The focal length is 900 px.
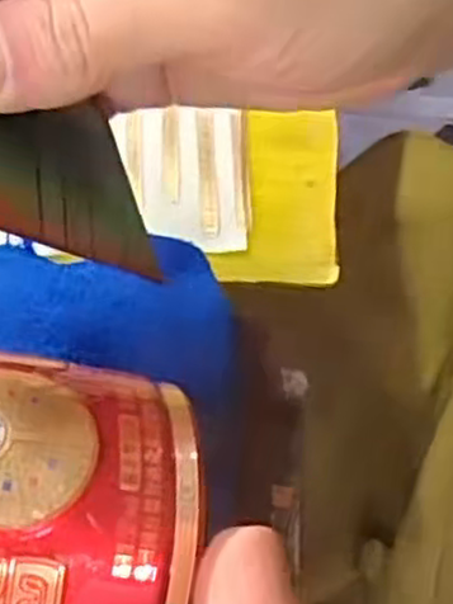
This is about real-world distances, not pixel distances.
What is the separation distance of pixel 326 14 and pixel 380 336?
0.826ft

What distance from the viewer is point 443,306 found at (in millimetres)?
422

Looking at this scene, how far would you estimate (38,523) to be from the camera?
7.32 inches

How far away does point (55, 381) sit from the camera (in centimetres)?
20.9

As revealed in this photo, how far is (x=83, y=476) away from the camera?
0.19 metres

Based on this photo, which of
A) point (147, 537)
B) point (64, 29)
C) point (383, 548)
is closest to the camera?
point (64, 29)

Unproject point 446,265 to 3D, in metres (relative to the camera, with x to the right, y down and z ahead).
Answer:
(0.099, -0.016, 0.422)

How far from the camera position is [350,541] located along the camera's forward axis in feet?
1.29

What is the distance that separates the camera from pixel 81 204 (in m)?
0.21

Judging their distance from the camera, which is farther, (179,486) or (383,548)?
(383,548)

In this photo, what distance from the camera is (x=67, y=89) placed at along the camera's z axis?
18.2 cm

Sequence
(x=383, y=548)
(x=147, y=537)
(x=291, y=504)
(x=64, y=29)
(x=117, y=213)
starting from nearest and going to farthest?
(x=64, y=29)
(x=147, y=537)
(x=117, y=213)
(x=291, y=504)
(x=383, y=548)

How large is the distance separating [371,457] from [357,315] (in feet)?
0.21

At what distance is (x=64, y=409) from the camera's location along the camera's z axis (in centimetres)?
20.1

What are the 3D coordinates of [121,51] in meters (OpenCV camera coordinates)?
(-0.020, -0.048, 0.175)

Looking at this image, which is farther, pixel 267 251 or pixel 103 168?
pixel 267 251

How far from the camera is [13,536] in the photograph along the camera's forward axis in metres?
0.18

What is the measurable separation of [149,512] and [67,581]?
0.02 metres

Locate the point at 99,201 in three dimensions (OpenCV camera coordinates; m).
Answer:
(-0.030, -0.024, 0.213)

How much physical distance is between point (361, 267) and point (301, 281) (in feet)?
0.29

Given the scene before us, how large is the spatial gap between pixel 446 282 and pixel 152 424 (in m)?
0.25

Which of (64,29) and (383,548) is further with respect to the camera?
(383,548)
